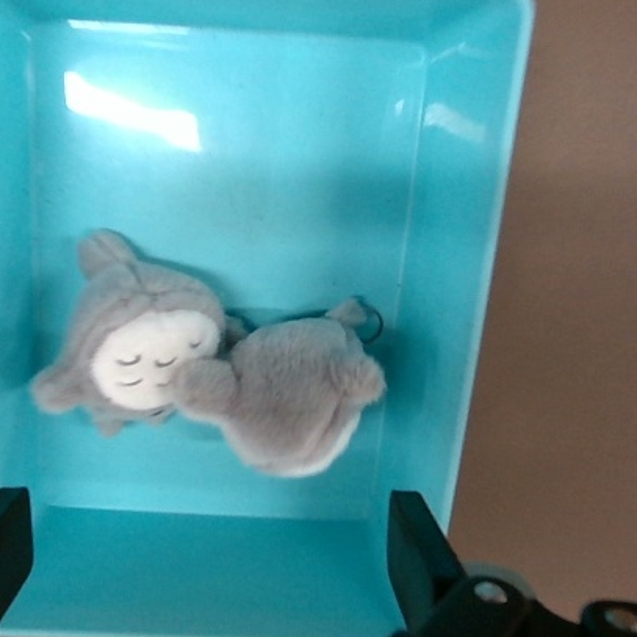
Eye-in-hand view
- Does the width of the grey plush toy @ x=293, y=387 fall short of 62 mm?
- no
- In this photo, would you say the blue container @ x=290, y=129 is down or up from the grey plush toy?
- up
